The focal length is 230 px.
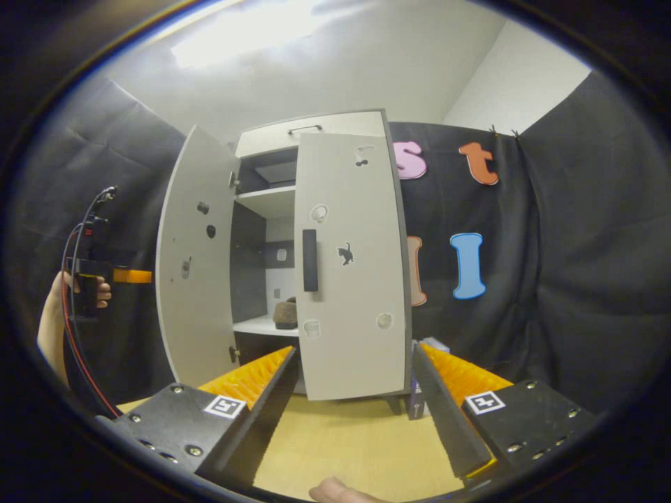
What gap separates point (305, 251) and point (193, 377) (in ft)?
1.450

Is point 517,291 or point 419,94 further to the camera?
point 419,94

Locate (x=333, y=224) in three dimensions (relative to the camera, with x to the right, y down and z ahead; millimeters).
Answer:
(-6, -68, 497)

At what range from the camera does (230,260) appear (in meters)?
0.633

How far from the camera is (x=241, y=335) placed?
623 millimetres

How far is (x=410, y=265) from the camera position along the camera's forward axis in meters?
0.875

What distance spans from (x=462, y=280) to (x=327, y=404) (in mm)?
762

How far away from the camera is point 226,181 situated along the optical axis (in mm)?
595

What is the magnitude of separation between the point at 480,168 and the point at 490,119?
2.613 ft

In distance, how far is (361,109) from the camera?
2.104ft

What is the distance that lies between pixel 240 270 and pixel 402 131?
101.6cm

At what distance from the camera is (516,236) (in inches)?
31.13

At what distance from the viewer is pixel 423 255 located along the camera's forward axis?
870 millimetres

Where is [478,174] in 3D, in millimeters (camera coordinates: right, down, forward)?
(679, -431, 860)

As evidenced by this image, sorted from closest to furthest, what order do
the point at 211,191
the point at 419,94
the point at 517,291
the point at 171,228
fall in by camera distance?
the point at 171,228 → the point at 211,191 → the point at 517,291 → the point at 419,94

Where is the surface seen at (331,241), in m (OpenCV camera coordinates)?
(-0.009, -0.025, 0.492)

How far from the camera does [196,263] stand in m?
0.466

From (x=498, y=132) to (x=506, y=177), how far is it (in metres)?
0.428

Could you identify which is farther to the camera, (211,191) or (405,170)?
(405,170)

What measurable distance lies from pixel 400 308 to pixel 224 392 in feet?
1.541

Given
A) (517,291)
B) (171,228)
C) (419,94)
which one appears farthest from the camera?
(419,94)

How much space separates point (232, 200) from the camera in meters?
0.631
